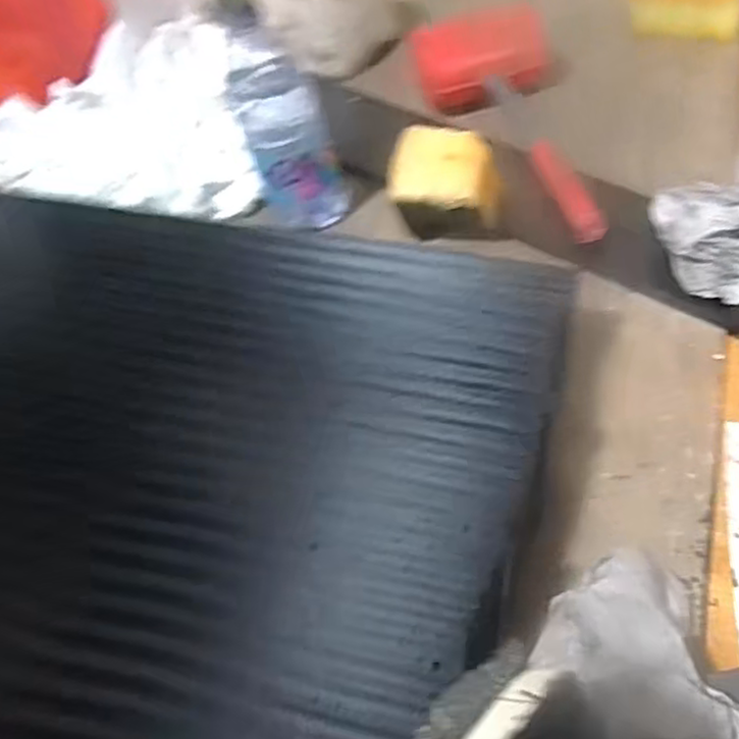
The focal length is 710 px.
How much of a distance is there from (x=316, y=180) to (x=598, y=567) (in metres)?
0.415

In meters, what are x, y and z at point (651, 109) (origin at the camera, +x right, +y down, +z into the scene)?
(0.298, -0.265, 0.703)

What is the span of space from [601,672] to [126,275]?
17.27 inches

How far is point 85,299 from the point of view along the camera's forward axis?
1.848ft

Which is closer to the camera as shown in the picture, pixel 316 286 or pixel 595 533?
pixel 595 533

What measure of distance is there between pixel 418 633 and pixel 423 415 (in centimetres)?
13.4

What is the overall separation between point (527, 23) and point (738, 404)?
0.479 meters

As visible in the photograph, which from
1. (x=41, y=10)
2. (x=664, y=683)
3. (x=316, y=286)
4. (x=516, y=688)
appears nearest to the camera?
(x=516, y=688)

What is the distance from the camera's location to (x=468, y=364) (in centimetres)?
46.1

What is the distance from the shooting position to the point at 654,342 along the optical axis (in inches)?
20.78

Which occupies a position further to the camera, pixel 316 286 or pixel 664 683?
pixel 316 286

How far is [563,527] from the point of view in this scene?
0.448 m

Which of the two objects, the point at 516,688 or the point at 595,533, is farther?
the point at 595,533

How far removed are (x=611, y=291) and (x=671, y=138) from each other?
0.231m

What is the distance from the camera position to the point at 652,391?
0.505m

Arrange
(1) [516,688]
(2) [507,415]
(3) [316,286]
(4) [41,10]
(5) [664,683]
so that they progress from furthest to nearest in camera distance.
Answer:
1. (4) [41,10]
2. (3) [316,286]
3. (2) [507,415]
4. (5) [664,683]
5. (1) [516,688]

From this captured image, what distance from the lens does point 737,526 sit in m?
0.436

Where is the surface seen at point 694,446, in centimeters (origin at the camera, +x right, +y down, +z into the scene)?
(23.9, 5.7, 47.1)

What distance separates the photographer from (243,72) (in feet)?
2.002

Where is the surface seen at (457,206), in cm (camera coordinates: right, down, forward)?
(8.4, -13.4, 60.4)

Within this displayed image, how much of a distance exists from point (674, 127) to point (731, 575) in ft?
1.532

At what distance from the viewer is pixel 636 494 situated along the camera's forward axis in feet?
1.504

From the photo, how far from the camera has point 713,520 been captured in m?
0.443
